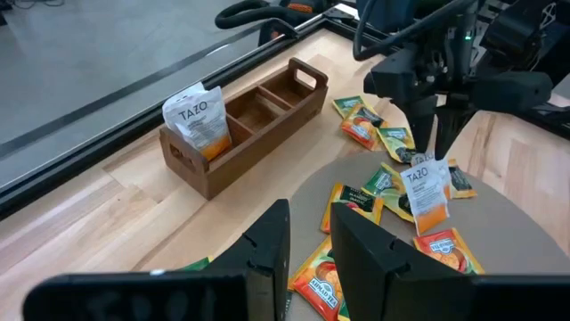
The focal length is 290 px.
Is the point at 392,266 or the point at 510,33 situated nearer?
the point at 392,266

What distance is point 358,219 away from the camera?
89 mm

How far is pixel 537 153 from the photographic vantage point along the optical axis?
49.5cm

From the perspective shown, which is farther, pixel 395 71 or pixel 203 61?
pixel 203 61

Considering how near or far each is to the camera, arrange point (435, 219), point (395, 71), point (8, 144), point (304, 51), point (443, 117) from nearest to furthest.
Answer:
point (395, 71) → point (443, 117) → point (435, 219) → point (304, 51) → point (8, 144)

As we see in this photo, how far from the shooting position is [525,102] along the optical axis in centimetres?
24.4

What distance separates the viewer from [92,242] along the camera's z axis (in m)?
0.284

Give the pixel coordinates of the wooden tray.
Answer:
(245, 120)

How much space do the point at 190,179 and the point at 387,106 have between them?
0.360 m

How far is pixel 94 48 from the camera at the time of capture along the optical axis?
6.391ft

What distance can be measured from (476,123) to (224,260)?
59.3 centimetres

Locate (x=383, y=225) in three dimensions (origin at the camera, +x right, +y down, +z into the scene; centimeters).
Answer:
(11.6, 7.5, 34.9)

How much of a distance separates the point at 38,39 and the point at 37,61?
262 mm

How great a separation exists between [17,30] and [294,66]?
2.485 metres

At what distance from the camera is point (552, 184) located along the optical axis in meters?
0.448

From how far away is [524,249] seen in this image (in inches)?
14.07

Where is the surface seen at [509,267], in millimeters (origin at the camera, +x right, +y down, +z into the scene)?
(263, 123, 338)

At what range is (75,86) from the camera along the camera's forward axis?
66.44 inches
